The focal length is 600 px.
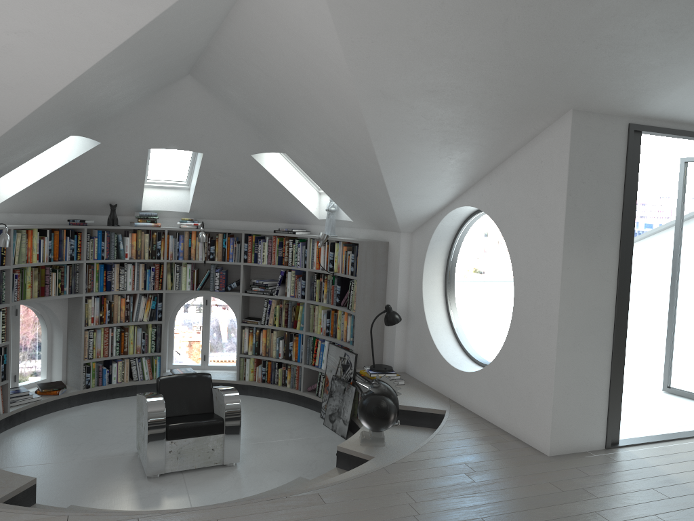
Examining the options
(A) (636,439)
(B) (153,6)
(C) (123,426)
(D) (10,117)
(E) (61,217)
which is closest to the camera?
(B) (153,6)

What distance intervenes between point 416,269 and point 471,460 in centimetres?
238

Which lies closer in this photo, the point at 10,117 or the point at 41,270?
the point at 10,117

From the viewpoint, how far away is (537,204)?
14.7 ft

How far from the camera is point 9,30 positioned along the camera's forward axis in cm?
288

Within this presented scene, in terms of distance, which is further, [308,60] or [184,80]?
[184,80]

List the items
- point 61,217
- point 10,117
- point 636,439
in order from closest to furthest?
point 10,117
point 636,439
point 61,217

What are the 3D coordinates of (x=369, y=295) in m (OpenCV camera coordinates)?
(0.24, 0.57, 6.45)

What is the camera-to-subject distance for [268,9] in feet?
11.0

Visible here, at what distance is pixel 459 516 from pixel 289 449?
286cm

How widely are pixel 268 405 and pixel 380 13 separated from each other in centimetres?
531

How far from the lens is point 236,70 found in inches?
183

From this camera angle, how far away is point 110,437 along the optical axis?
6000mm

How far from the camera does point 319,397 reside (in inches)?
277

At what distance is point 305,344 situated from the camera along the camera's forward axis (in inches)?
283

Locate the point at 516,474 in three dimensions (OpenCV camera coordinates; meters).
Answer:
(1.12, 1.53, 3.95)

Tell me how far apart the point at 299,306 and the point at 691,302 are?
73.3 ft

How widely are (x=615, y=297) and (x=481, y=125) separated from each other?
161 centimetres

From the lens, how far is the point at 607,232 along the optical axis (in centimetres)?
435

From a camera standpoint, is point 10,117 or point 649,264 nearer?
point 10,117

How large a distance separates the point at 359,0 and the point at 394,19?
0.24 metres

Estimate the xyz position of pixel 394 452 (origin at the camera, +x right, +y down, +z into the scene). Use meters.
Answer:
(0.36, 1.63, 4.65)

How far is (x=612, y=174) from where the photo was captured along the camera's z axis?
433 cm
